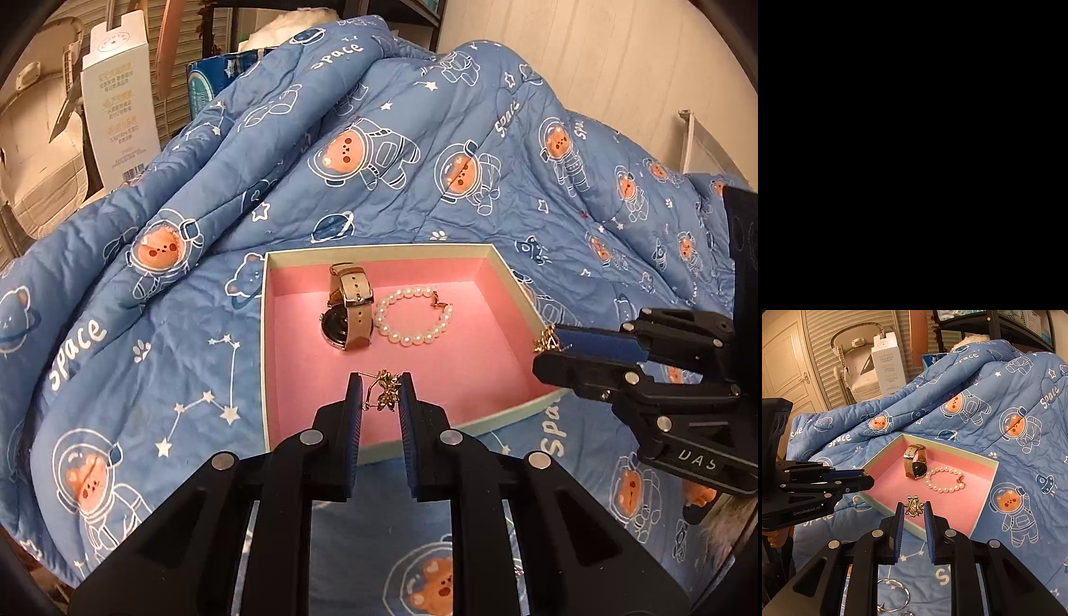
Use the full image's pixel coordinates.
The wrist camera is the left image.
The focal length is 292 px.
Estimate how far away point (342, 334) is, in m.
0.21
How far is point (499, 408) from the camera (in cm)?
20.0
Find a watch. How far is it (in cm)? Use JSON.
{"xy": [351, 312], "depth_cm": 18.2}
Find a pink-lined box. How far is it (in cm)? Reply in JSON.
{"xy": [466, 423], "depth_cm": 14.0}
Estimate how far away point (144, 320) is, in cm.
18.7
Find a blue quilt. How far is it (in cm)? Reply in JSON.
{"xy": [141, 341], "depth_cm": 17.3}
